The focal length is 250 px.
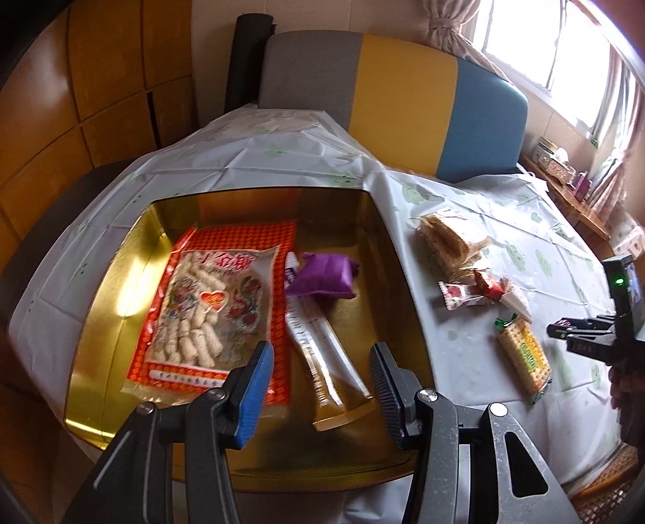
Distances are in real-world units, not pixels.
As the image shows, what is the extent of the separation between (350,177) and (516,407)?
0.395 metres

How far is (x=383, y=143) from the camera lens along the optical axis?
0.818 m

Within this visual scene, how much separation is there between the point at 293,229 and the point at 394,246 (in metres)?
0.111

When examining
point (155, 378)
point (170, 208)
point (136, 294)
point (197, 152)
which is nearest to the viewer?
point (155, 378)

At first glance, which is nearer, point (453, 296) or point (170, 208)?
point (453, 296)

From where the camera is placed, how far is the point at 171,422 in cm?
6.2

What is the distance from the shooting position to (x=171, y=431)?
6.0 cm

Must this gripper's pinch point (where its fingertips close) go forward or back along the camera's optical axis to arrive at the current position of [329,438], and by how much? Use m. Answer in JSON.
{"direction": "forward", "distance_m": 0.028}

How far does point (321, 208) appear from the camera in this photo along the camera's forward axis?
0.283 metres

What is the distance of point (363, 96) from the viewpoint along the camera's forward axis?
71.3cm

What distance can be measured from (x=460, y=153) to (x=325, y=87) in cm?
57.4

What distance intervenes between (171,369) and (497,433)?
0.206 m

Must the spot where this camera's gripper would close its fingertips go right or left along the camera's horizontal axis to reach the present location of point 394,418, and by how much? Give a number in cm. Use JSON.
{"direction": "right", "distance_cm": 2.5}

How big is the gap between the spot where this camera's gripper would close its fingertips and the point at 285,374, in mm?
61

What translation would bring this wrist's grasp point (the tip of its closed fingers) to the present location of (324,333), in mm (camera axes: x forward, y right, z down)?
(60, 4, 6)

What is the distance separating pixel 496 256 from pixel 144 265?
0.491m

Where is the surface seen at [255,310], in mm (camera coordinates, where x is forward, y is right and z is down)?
(204, -55, 25)

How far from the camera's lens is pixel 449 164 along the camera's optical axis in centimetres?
81.0

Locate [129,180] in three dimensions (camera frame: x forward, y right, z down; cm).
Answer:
(38.1, -40.9, -21.5)

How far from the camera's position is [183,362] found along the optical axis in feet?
0.551

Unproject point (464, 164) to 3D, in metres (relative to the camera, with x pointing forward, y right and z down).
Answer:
(0.792, 0.577, -0.467)

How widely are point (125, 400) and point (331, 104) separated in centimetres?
99.5

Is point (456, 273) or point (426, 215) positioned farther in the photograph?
point (426, 215)

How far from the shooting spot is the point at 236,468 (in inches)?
5.31

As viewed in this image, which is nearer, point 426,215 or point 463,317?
point 463,317

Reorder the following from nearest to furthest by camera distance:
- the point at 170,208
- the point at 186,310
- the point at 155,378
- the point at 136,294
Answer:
the point at 155,378 < the point at 186,310 < the point at 136,294 < the point at 170,208

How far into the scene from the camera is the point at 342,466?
14.4cm
